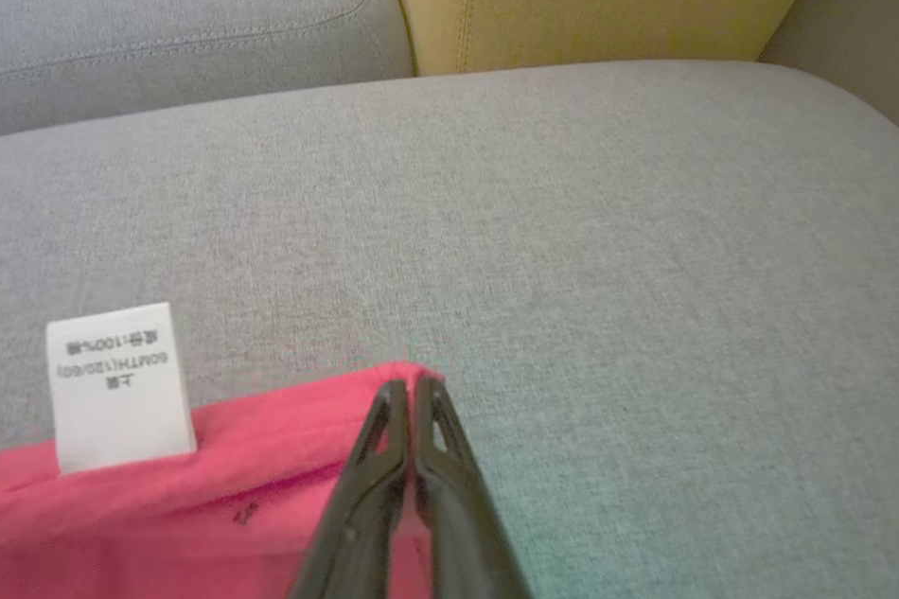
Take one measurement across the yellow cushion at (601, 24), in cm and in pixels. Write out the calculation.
Actual size ≈ 30.4 cm
Endpoints: (409, 24), (777, 24)
Size in pixels = 777 − 409 = 368 px
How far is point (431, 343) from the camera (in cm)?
17.6
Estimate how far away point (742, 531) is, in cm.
14.8
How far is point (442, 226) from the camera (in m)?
0.202
